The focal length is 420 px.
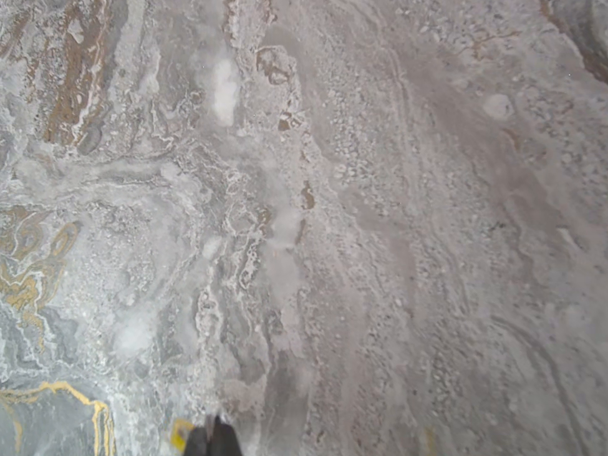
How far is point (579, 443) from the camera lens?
0.162 meters

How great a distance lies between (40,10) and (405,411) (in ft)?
0.855

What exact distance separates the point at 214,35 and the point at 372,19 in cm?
7.4

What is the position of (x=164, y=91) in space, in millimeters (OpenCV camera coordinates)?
(-69, -64, 196)

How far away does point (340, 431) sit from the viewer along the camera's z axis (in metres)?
0.163

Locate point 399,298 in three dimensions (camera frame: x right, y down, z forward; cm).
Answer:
(3.4, 2.5, 17.3)

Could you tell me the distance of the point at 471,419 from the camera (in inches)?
6.44

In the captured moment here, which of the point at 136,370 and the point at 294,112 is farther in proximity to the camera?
the point at 294,112

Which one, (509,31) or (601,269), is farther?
(509,31)

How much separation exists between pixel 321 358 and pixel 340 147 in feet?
0.268

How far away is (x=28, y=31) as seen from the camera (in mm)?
208

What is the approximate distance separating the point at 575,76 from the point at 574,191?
45 mm

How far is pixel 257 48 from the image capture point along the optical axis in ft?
0.654

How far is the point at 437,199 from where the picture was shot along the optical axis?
0.595 feet

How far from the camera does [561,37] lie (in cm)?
19.5

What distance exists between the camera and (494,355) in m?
0.168
